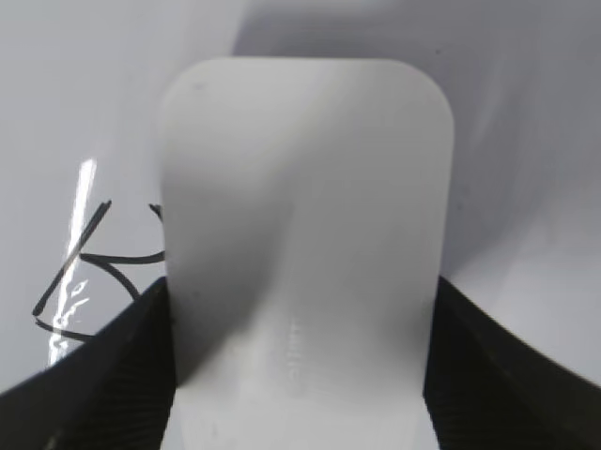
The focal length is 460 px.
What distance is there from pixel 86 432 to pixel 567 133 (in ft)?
0.42

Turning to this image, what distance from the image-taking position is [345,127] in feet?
0.31

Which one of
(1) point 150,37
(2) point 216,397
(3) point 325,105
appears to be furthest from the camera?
(1) point 150,37

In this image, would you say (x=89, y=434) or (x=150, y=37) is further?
(x=150, y=37)

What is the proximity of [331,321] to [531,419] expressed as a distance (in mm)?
51

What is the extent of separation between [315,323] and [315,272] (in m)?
0.01

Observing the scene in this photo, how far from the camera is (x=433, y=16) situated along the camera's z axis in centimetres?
12.3

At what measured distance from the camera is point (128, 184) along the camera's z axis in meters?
0.15

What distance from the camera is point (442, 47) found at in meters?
0.12

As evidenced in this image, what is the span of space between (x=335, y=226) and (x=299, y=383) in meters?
0.04

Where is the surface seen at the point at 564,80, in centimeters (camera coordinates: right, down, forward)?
(6.8, -3.3, 12.1)

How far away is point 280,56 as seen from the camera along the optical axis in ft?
0.44

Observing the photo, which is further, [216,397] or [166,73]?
[166,73]

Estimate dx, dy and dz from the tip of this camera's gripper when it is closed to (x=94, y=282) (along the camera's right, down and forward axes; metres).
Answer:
(-0.073, 0.001, 0.045)

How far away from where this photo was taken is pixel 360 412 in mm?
115

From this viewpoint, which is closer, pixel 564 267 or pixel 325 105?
pixel 325 105

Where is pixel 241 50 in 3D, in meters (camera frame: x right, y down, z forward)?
(-0.018, -0.046, 0.135)

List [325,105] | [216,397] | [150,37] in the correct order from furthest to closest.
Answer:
[150,37] → [216,397] → [325,105]

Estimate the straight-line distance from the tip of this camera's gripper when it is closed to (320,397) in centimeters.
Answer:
2.3

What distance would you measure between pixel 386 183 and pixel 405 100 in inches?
0.69

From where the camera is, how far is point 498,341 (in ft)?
0.28

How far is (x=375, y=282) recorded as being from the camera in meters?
0.10

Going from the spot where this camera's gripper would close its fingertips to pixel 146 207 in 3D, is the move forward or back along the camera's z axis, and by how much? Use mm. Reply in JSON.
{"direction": "forward", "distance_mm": 31}

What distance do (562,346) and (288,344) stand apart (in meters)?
0.09

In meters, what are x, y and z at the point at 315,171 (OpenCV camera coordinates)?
(0.003, -0.008, 0.098)

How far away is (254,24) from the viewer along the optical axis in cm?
13.2

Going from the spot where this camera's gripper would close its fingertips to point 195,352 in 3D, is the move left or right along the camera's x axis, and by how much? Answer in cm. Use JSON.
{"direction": "left", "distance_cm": 2.5}
